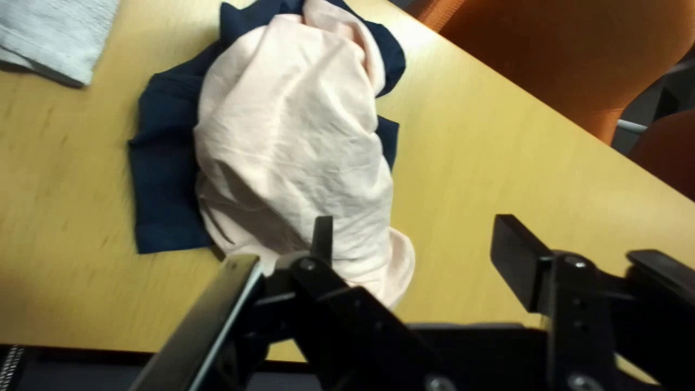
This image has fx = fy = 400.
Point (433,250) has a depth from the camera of 56.3 cm.
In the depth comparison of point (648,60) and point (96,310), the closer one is point (96,310).
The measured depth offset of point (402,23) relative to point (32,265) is 13.6 cm.
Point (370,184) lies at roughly 35.0 cm from the camera.
